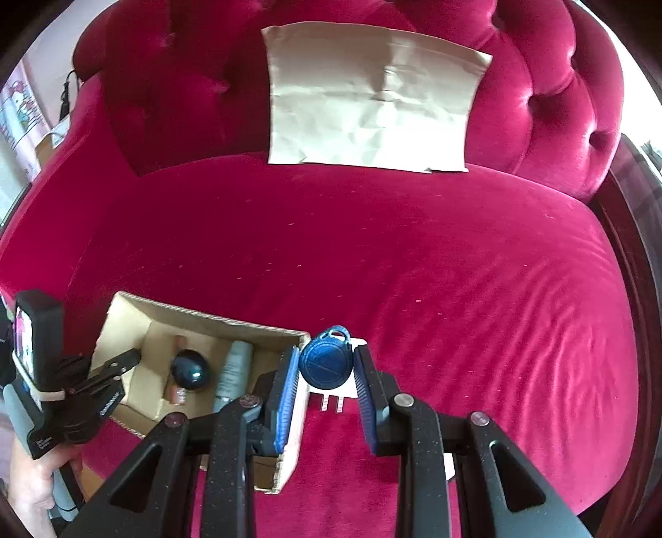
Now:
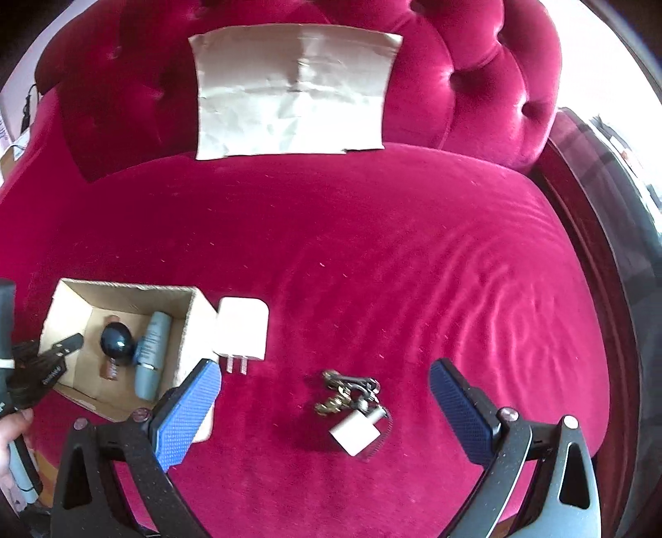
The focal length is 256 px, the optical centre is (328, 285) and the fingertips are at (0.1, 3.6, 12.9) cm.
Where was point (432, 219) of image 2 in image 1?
[514, 256]
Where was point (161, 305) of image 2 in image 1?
[246, 336]
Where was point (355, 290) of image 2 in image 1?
[447, 329]
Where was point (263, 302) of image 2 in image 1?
[361, 338]
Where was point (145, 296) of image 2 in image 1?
[230, 328]
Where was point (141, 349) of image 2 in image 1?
[221, 382]
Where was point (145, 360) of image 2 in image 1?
[225, 393]
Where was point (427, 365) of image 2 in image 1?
[502, 405]
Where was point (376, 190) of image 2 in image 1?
[464, 219]
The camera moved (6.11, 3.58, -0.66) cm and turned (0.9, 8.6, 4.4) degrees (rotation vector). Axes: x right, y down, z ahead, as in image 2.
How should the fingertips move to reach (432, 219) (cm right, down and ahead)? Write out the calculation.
Match in image 1: (514, 256)
Lens distortion: too large to triangulate
Depth ≈ 30.5 cm
Right of the camera ≈ 13.5 cm
Down from the camera ≈ -8.6 cm
Offset = (right, down, depth) - fingertips = (13.5, -8.6, 30.5) - (0.1, 3.6, 12.9) = (13.4, -12.2, 17.6) cm
Between the fingers? no
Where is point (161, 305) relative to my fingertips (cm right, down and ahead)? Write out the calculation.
Match in image 1: (246, 336)
Lens distortion: large, but it mostly cancels out here
Corrected for the turn = (246, 336) rotated by (-0.9, -8.6, -4.4) degrees = (206, 352)
Disparity in y = 352 - 305 = 47 px
Pixels from centre = 352 - 285 = 67 px
Depth = (focal length * move down - pixels from centre * move ahead) / disparity = (256 * 3.58 - 67 * (-0.66)) / 47 = (916.48 - (-44.22)) / 47 = 960.7 / 47 = 20.4 cm
Right of the camera ≈ -15.8 cm
Down from the camera ≈ 1.9 cm
Offset = (right, down, depth) - fingertips = (-15.8, 1.9, 20.4) - (0.1, 3.6, 12.9) = (-15.9, -1.7, 7.5) cm
Between the fingers? no
